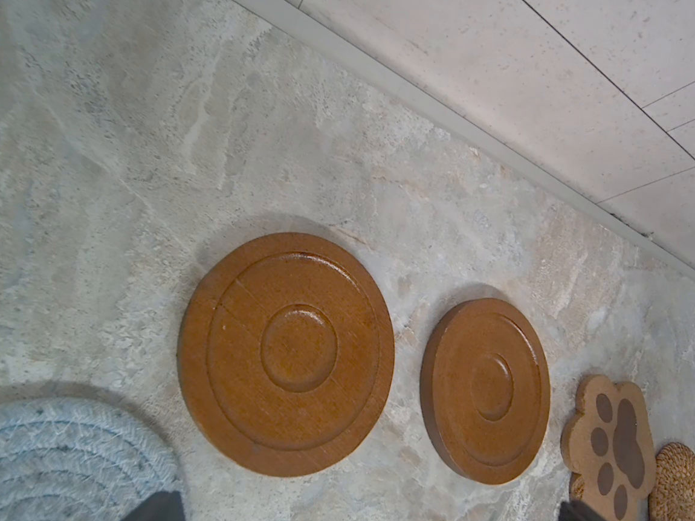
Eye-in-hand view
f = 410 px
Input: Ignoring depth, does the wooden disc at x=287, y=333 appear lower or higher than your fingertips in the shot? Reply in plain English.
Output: In the shot, the wooden disc at x=287, y=333 appears higher than the fingertips.
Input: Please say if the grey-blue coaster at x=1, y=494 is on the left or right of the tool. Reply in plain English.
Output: Horizontally, the grey-blue coaster at x=1, y=494 is offset from the gripper to the left.
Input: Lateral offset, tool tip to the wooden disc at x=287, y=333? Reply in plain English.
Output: I need to move sideways to line up with the wooden disc at x=287, y=333, and the move is 4 cm left.
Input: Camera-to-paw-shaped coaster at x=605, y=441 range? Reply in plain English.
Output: Relative to the camera, the paw-shaped coaster at x=605, y=441 sits at a depth of 33 cm.
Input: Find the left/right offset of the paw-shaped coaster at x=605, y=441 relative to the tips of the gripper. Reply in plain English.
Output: I need to move sideways to line up with the paw-shaped coaster at x=605, y=441, and the move is 19 cm right.
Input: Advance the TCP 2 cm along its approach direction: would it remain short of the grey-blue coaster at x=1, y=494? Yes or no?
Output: Yes
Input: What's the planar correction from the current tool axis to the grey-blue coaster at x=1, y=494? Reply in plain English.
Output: To line the gripper up with the grey-blue coaster at x=1, y=494 in its own frame, it should move 13 cm left and 4 cm down.
